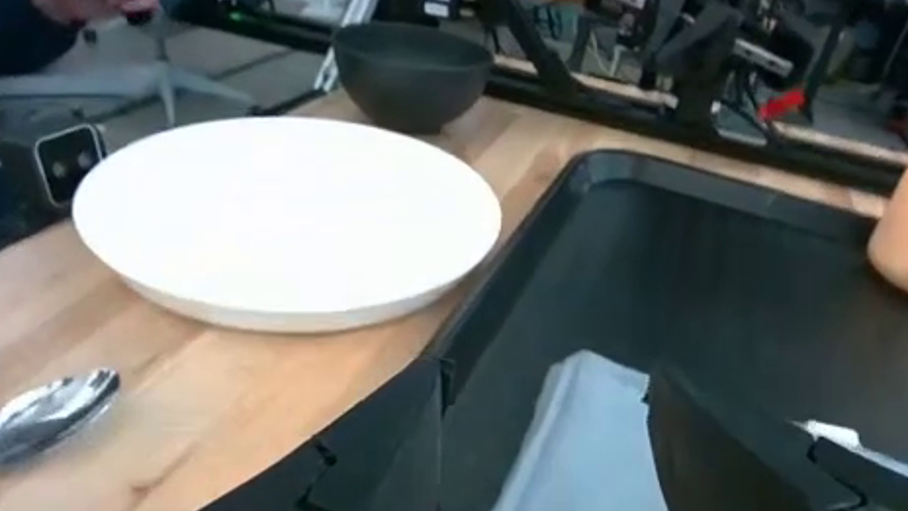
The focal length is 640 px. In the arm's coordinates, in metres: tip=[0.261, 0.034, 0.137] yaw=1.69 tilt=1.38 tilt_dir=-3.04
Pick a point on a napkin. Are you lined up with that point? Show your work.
Napkin: at (601, 464)
Where the gripper would land if it went straight down: below the picture
Error right in the picture ≈ 0.056 m
Error up in the picture ≈ 0.128 m
Picture right, in the arm's axes = (cos(yaw), sin(yaw)) = (cos(1.69), sin(1.69)) = (-0.119, 0.993)
Picture up, in the arm's axes = (-sin(yaw), cos(yaw)) = (-0.993, -0.119)
Move = error right · picture right + error up · picture up = 0.056 · (-0.119, 0.993) + 0.128 · (-0.993, -0.119) = (-0.134, 0.040) m
Goal = tip + move = (0.261, 0.034) + (-0.134, 0.040) = (0.127, 0.074) m
Distance to move = √((-0.134)² + 0.040²) = 0.140 m
Lined up (within 0.02 m)? 0.140 ≥ 0.02, so no
